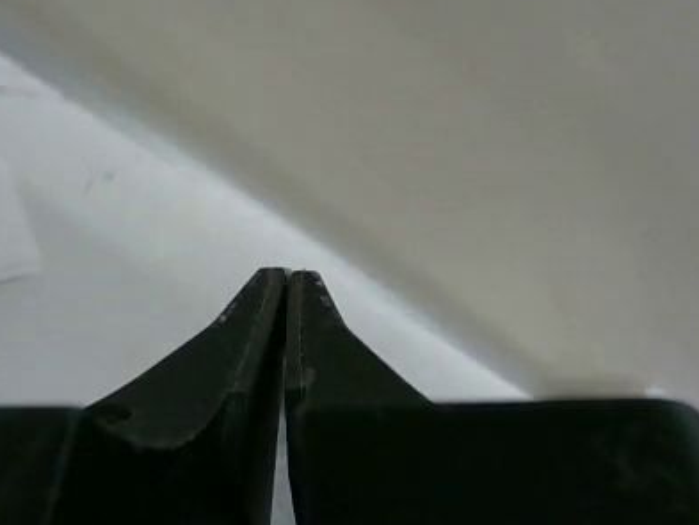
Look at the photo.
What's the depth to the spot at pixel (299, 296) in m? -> Approximately 0.124 metres
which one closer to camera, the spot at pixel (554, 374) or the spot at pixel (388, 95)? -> The spot at pixel (388, 95)
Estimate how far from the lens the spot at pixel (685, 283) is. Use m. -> Approximately 0.639 metres
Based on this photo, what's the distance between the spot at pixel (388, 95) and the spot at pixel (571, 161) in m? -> Approximately 0.150 metres
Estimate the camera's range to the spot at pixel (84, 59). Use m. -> Approximately 0.545 metres
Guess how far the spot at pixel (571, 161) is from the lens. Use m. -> Approximately 0.539 metres
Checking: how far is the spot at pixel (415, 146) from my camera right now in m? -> Approximately 0.559 metres
